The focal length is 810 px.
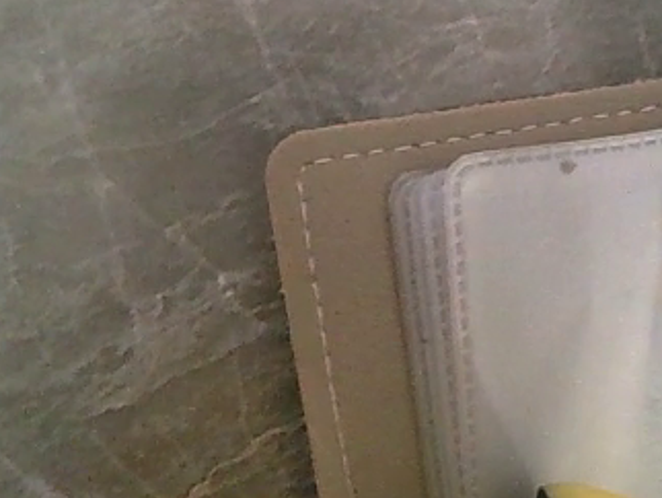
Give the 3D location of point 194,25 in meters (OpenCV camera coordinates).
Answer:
(-0.015, -0.025, 0.091)

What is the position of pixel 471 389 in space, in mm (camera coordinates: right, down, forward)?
(16, 16, 90)

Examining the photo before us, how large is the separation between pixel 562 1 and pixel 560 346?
0.04m

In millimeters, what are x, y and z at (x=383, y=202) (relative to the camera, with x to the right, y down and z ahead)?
(6, -5, 93)

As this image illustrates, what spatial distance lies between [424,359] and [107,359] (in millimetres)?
36

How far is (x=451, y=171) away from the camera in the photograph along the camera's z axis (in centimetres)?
8.6

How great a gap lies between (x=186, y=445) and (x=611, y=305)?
5.3 centimetres

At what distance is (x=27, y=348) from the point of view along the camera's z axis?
95 mm

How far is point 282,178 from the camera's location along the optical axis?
0.09 meters

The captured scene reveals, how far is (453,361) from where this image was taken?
0.09 meters

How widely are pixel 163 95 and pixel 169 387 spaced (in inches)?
1.33

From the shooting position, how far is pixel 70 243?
94 mm

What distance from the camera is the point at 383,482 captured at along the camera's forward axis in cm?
10.0

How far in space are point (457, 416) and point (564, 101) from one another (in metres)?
0.04

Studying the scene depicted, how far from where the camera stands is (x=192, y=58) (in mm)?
92

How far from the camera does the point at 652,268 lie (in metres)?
0.09

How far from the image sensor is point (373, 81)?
9.4 cm
